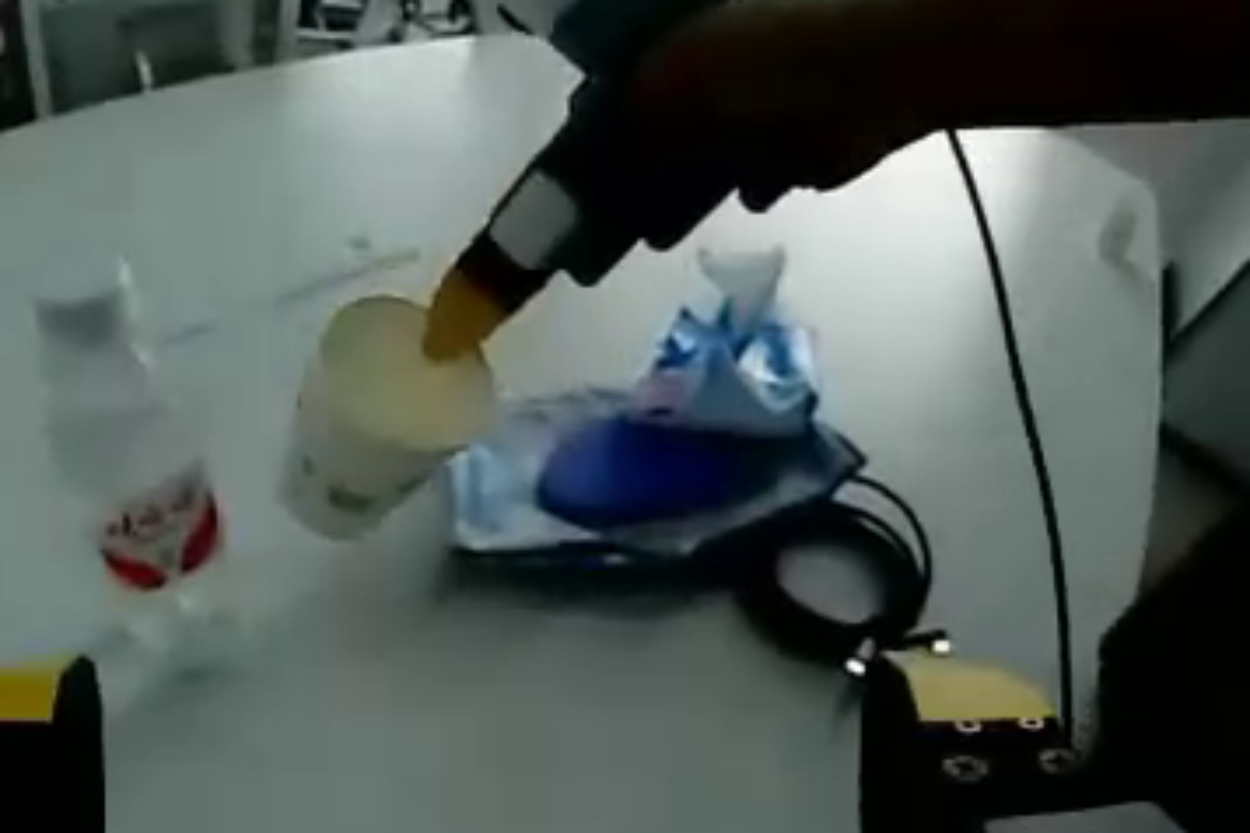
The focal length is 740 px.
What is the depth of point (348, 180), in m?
0.65
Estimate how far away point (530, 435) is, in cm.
37.6
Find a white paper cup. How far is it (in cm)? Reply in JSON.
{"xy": [386, 411], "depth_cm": 22.6}
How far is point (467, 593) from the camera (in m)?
0.31
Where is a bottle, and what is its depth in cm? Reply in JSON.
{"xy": [127, 463], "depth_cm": 19.8}
